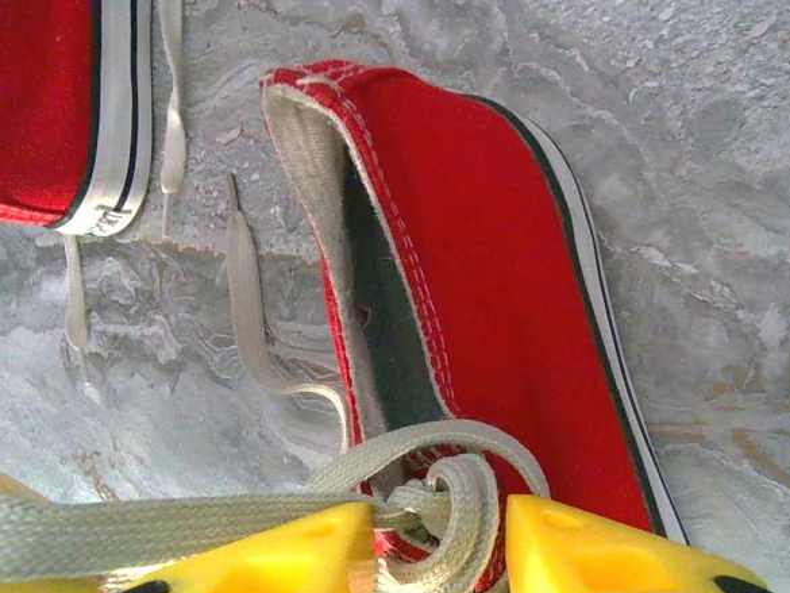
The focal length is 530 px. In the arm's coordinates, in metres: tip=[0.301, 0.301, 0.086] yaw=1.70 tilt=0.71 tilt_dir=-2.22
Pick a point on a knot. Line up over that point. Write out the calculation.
Knot: at (453, 504)
Spot straight below the gripper: (443, 522)
Offset right in the image ≈ 0.001 m
Offset up in the image ≈ 0.003 m
Image right, in the arm's axes = (cos(yaw), sin(yaw)) = (cos(1.70), sin(1.70)) = (-0.129, 0.992)
Image up, in the arm's axes = (-sin(yaw), cos(yaw)) = (-0.992, -0.129)
Move = offset right × image right + offset up × image up = 0.001 × (-0.129, 0.992) + 0.003 × (-0.992, -0.129) = (-0.003, 0.001) m
Target = tip + move = (0.301, 0.301) + (-0.003, 0.001) = (0.298, 0.302) m
Length of the move = √((-0.003)² + 0.001²) = 0.003 m
Lined up already (within 0.02 m)? 0.003 < 0.02, so yes
